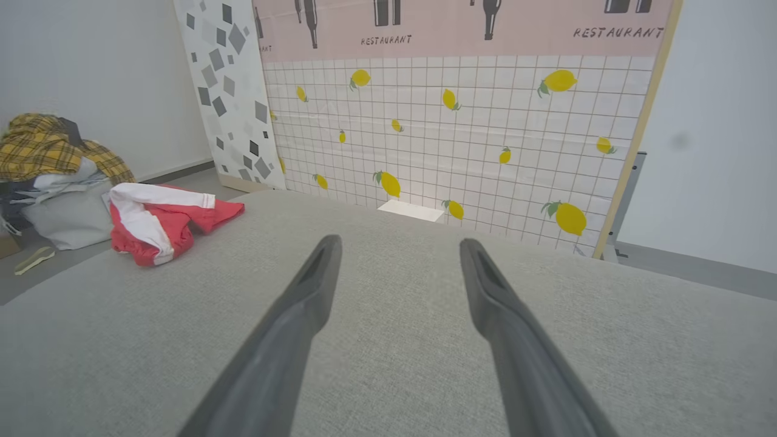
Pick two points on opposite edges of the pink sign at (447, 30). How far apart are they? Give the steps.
Actual size ≈ 120.7 cm
Opposite edges: (258, 30), (663, 30)
Size in the image = 663 − 258 = 405 px
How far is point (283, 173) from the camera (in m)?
1.384
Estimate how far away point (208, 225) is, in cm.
46.5
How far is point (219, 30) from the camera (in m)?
1.211
